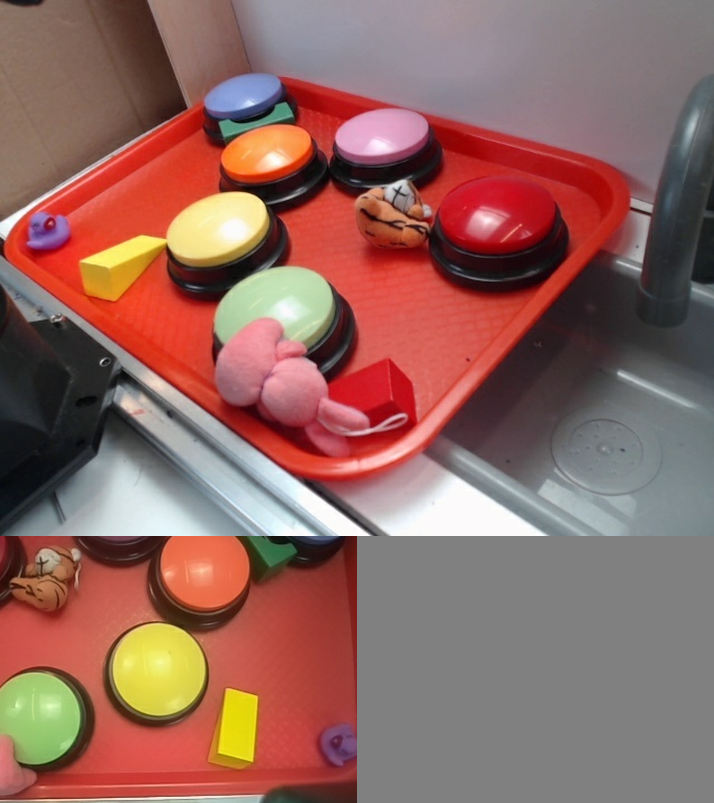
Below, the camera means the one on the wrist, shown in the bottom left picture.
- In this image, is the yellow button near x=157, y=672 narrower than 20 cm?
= Yes.
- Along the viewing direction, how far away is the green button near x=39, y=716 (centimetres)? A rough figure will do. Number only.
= 26
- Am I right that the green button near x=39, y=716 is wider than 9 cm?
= No.
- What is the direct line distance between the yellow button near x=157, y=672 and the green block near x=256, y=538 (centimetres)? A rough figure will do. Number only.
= 14
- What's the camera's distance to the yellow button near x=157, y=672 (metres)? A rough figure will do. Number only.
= 0.26
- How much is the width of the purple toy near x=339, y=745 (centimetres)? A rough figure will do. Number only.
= 3
